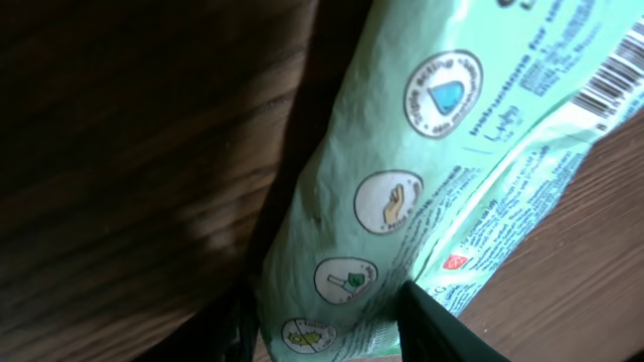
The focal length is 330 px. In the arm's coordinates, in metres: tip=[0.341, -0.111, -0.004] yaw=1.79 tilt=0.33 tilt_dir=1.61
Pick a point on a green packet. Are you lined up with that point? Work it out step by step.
Green packet: at (493, 83)
Where the gripper would land: (319, 297)
Offset right in the picture ≈ 0.033 m
Offset up in the picture ≈ 0.061 m
Picture right, in the arm's axes = (cos(yaw), sin(yaw)) = (cos(1.79), sin(1.79)) = (-0.217, 0.976)
Picture up, in the arm's axes = (-sin(yaw), cos(yaw)) = (-0.976, -0.217)
Move = offset right × picture right + offset up × picture up = 0.033 × (-0.217, 0.976) + 0.061 × (-0.976, -0.217) = (-0.067, 0.019) m
Target = tip + move = (0.341, -0.111) + (-0.067, 0.019) = (0.274, -0.092) m
Distance to move = √((-0.067)² + 0.019²) = 0.070 m
Lined up (within 0.02 m)? 0.070 ≥ 0.02, so no
